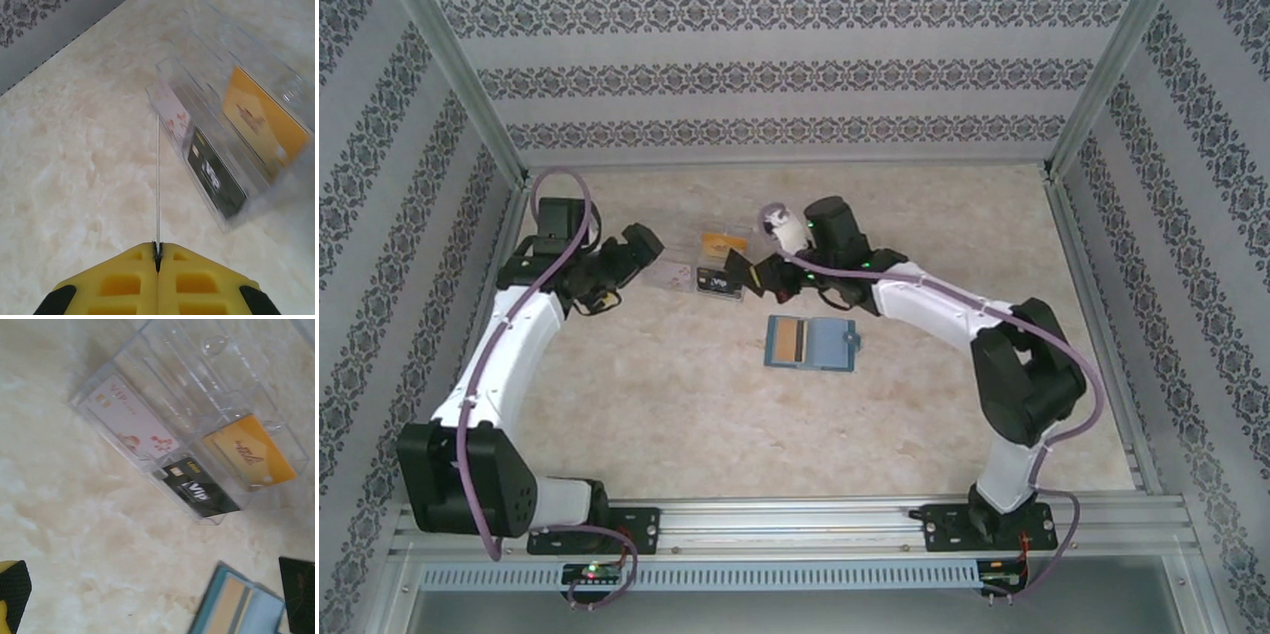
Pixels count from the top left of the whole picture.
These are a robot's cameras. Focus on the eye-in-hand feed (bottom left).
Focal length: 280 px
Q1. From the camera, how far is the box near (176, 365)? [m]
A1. 0.313 meters

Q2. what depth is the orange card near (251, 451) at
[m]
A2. 0.264 meters

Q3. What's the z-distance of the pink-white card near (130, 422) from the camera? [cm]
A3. 25.3 centimeters

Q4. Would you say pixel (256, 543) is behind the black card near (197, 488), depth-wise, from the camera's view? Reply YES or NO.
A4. YES

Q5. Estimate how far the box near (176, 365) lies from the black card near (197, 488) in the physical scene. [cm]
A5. 14.0 centimeters

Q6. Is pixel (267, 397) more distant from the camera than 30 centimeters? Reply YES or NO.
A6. YES

